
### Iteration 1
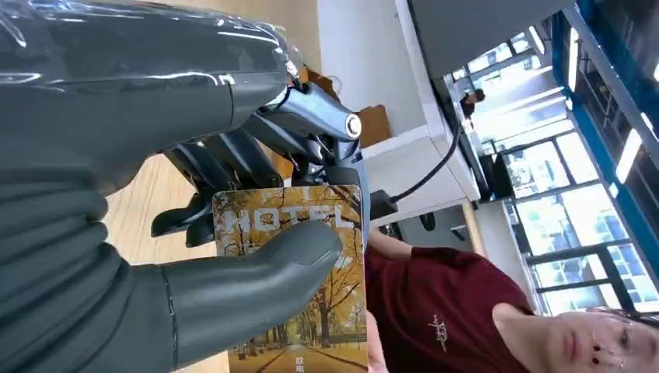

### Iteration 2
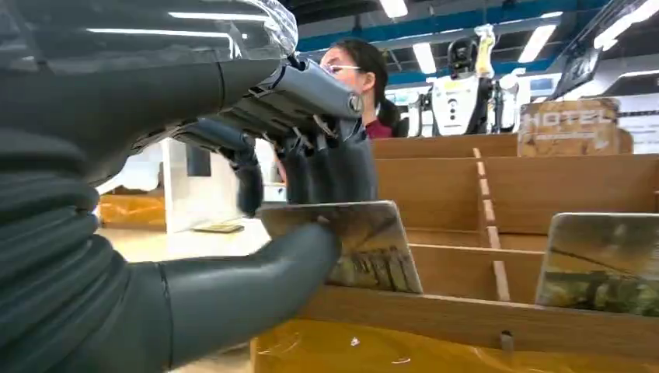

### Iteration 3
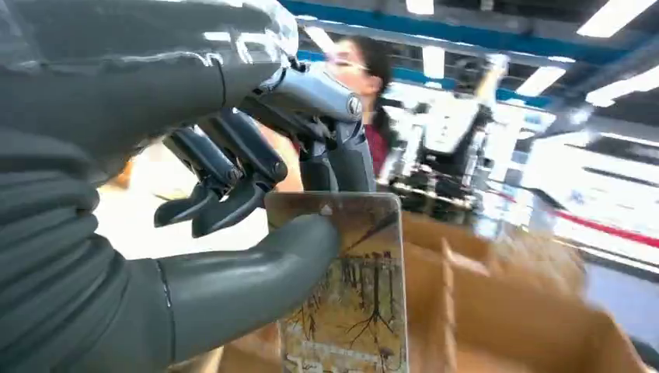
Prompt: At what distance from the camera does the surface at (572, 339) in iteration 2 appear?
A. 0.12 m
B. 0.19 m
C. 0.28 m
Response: A.

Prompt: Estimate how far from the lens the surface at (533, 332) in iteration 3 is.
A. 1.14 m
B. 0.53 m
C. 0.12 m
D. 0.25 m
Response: D.

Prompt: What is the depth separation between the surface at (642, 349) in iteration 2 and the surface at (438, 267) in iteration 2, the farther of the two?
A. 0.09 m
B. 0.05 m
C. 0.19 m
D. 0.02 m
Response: B.

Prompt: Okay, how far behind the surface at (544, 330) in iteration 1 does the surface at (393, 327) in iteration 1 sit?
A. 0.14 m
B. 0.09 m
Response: B.

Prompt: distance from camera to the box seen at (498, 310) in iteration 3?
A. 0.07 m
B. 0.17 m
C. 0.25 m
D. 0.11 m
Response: C.

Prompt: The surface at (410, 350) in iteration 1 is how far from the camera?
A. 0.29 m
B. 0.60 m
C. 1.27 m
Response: B.

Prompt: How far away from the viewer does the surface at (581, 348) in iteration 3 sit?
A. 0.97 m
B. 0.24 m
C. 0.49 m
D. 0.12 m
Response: B.

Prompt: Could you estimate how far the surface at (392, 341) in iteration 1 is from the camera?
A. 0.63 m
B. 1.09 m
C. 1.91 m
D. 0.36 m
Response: A.

